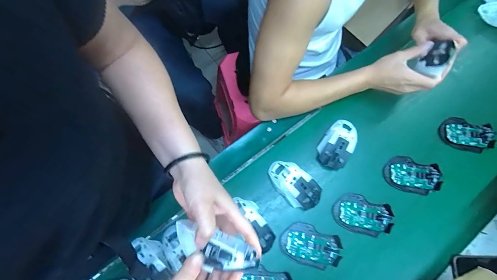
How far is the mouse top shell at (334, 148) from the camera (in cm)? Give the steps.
Endpoints: (351, 122), (323, 166)
True size ≈ 11.1 cm
Size in pixels = √((351 - 323)² + (166 - 122)²) = 52 px
Focal length ≈ 260 px
Distance = focal length · true size / size in pixels = 260 · 11.1 / 52 = 55.5 cm
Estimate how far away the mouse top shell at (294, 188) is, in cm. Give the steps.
Endpoints: (273, 162), (315, 206)
True size ≈ 12.3 cm
Size in pixels = √((315 - 273)² + (206 - 162)²) = 61 px
Distance = focal length · true size / size in pixels = 260 · 12.3 / 61 = 52.4 cm
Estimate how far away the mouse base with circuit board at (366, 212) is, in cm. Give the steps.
Endpoints: (333, 205), (393, 225)
True size ≈ 12.7 cm
Size in pixels = √((393 - 333)² + (225 - 205)²) = 63 px
Distance = focal length · true size / size in pixels = 260 · 12.7 / 63 = 52.4 cm
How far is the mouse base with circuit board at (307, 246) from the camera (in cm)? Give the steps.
Endpoints: (281, 234), (341, 258)
True size ≈ 12.5 cm
Size in pixels = √((341 - 281)² + (258 - 234)²) = 65 px
Distance = focal length · true size / size in pixels = 260 · 12.5 / 65 = 50.0 cm
